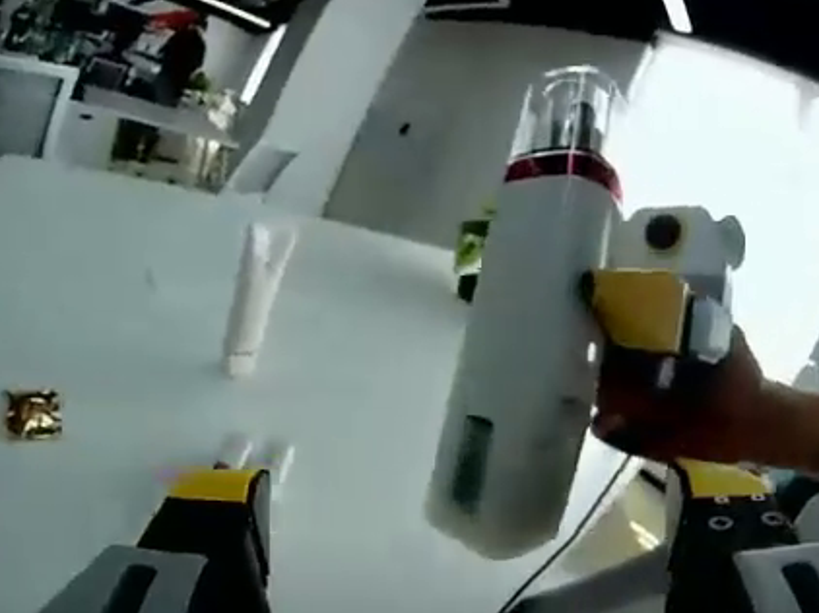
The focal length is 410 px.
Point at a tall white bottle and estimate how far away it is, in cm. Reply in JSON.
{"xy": [524, 385], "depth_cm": 10.9}
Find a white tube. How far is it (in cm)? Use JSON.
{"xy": [268, 245], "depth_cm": 37.9}
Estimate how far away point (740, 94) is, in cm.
200.6
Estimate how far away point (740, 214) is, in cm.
200.9
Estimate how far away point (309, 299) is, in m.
0.693
